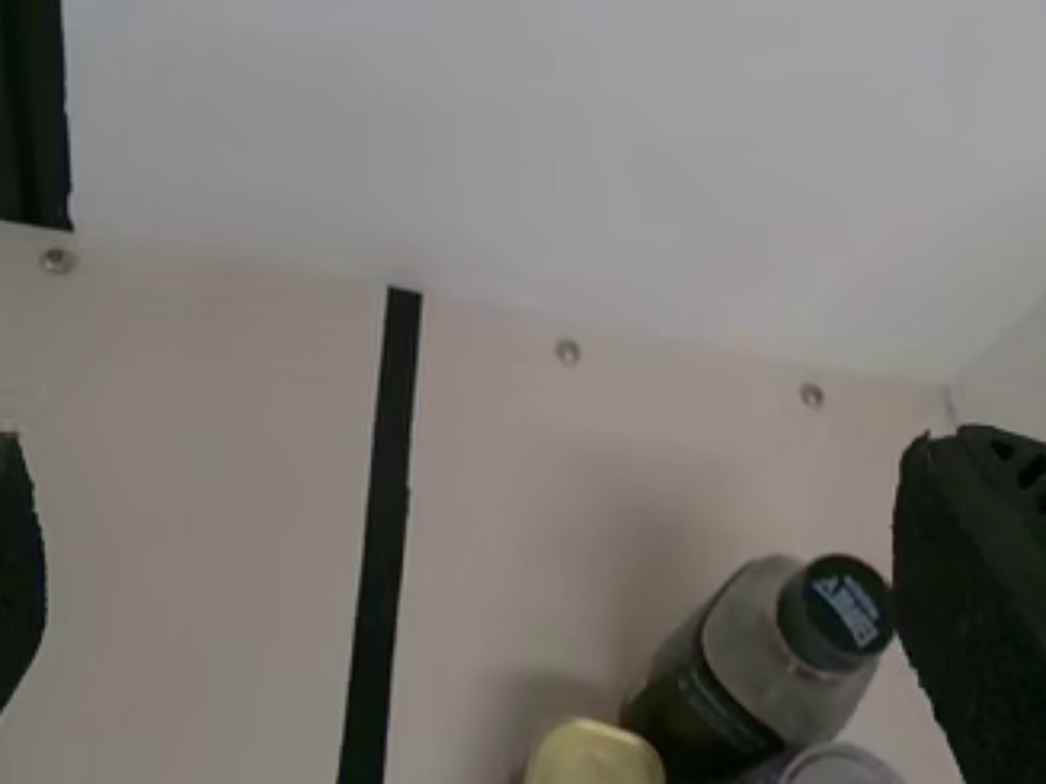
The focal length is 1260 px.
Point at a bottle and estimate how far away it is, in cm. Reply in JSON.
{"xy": [766, 673], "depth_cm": 45.8}
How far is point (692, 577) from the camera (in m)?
0.618
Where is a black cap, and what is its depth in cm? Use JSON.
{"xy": [836, 625], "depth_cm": 43.6}
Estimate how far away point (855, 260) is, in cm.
62.8
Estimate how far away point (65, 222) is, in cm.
60.7
